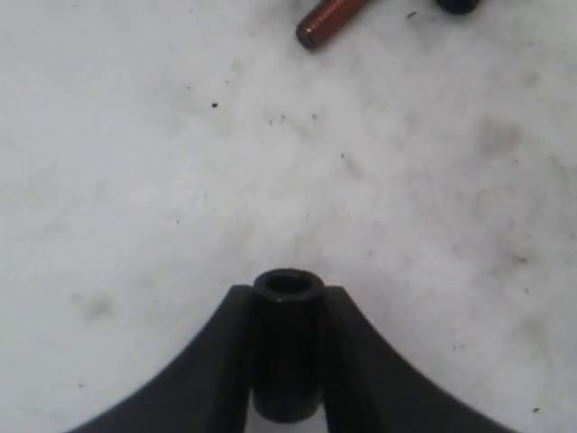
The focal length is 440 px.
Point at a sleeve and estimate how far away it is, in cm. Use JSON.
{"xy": [288, 360], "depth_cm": 10.4}
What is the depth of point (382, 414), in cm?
6.4
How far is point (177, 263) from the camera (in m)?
0.134
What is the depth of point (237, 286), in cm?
11.5
